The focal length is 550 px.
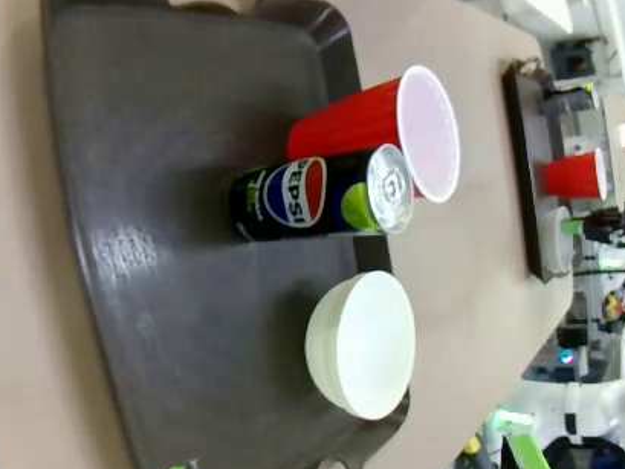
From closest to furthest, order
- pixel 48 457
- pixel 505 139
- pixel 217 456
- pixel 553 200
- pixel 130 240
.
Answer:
1. pixel 48 457
2. pixel 130 240
3. pixel 217 456
4. pixel 505 139
5. pixel 553 200

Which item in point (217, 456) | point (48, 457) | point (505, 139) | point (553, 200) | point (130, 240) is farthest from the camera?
point (553, 200)

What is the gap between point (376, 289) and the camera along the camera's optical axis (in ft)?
1.356

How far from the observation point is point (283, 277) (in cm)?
41.1

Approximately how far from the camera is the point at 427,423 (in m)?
0.585

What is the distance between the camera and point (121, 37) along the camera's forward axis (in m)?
0.312

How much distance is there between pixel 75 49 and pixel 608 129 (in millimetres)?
2295

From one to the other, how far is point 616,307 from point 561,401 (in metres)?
1.457

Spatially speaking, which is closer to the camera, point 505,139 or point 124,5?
point 124,5

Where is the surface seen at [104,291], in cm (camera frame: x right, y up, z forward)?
(-11.6, -3.1, 29.3)

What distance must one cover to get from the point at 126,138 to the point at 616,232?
0.829 meters

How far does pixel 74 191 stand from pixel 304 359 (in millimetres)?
221

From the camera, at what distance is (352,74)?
0.469 m

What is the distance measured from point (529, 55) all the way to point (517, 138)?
280mm

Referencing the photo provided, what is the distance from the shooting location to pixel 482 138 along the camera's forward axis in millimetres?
768

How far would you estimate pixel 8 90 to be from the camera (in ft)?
0.837

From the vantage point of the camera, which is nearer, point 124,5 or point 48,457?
point 48,457

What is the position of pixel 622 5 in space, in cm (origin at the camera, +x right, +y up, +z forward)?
(245.2, 184.8, 367.7)

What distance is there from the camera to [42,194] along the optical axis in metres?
0.270

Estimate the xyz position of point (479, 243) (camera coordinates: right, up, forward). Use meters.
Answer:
(0.226, -0.012, 0.730)

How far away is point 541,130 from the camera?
38.67 inches

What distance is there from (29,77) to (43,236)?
3.40 inches

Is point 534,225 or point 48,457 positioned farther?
point 534,225
